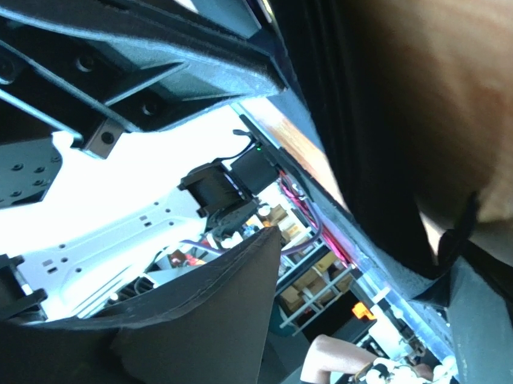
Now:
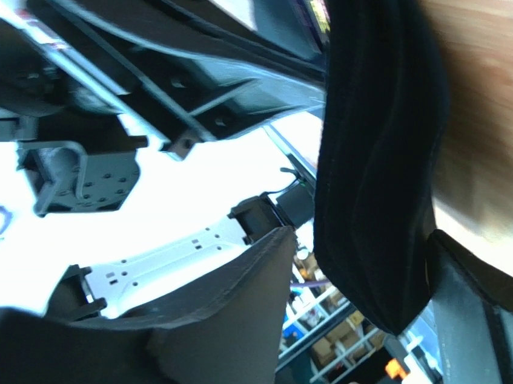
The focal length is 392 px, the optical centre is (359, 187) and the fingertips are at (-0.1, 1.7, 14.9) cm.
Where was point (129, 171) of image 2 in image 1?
[46, 159]
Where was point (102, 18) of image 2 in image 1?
out of view
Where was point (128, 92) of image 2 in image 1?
[12, 81]
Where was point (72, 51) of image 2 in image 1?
out of view
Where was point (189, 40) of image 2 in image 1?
[89, 14]
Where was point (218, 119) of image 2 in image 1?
[144, 106]
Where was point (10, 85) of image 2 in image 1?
out of view
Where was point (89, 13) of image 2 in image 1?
out of view
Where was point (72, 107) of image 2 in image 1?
out of view
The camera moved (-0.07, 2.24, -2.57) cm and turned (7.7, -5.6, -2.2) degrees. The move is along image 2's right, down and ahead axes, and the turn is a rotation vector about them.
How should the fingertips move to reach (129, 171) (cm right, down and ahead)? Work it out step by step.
Same point in image 1: (46, 159)
Lens distortion: small
Corrected for the turn = (46, 159) rotated by (-7.7, 5.6, 2.2) degrees = (105, 201)
Shift in y = 201 - 171 = 30 px
Pixels from centre = 201 - 187 = 14 px
Depth = (focal length · move down - pixels from centre · move ahead) / shift = (392 · 2.24 - 14 · (-2.57)) / 30 = (878.08 - (-35.98)) / 30 = 914.06 / 30 = 30.5 cm
Right of the camera ≈ -18.1 cm
Down from the camera ≈ -1.3 cm
Offset = (right, down, depth) - fingertips = (-18.1, -1.3, 30.5) - (-0.1, 1.7, 14.9) = (-18.0, -3.0, 15.6) cm
Between the fingers? no
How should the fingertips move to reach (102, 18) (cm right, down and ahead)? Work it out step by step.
Same point in image 1: out of view, so can't triangulate
Depth ≈ 16.5 cm
Right of the camera ≈ -11.0 cm
Down from the camera ≈ -7.2 cm
Offset = (right, down, depth) - fingertips = (-11.0, -7.2, 16.5) - (-0.1, 1.7, 14.9) = (-10.9, -8.9, 1.6) cm
Between the fingers? no
